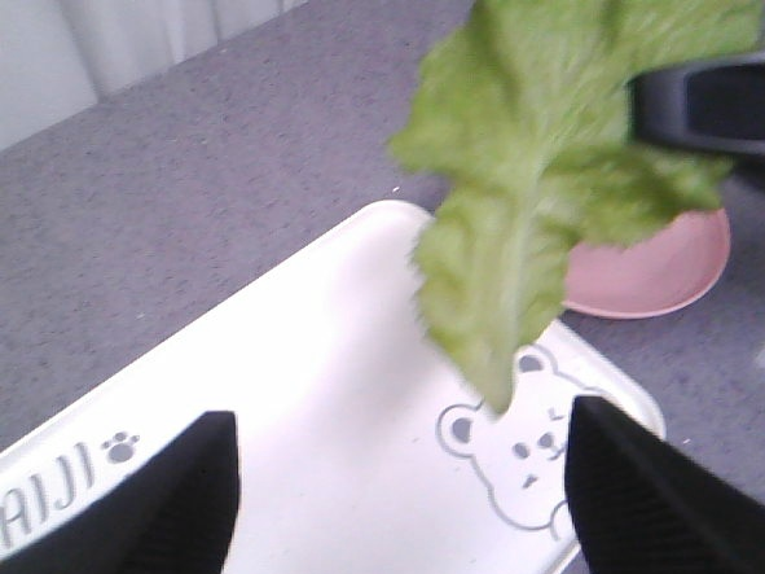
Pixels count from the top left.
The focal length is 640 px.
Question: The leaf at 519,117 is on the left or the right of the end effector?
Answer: Right, as far as I can tell.

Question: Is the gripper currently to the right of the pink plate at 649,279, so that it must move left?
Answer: No.

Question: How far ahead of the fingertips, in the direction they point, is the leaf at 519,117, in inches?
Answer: Around 4.5 in forward.

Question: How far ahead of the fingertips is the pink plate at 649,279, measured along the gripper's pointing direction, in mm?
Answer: The pink plate at 649,279: 351 mm.

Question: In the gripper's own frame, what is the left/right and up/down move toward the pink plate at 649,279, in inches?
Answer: It's 7.7 in right and 4.1 in down.

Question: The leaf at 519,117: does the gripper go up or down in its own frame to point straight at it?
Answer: Move the gripper up.

